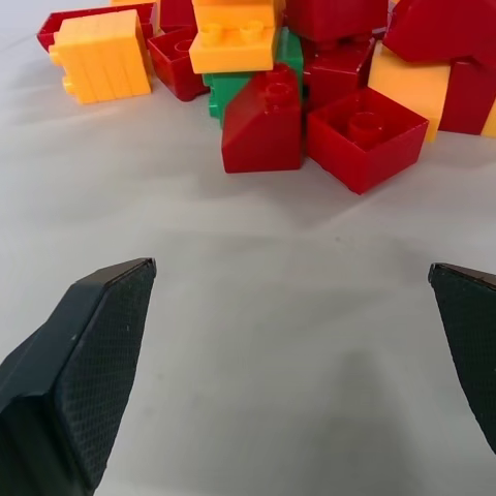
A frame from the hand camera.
**The yellow brick at <235, 36> length? Tell me briefly.**
3.4 centimetres, roughly.

**Estimate the distance between the camera and the green block. Tell me briefly.**
17.7 centimetres.

**How far is the red sloped brick at <262, 124> away from the yellow brick at <235, 36>? Tell me briefly.**
About 4.1 centimetres.

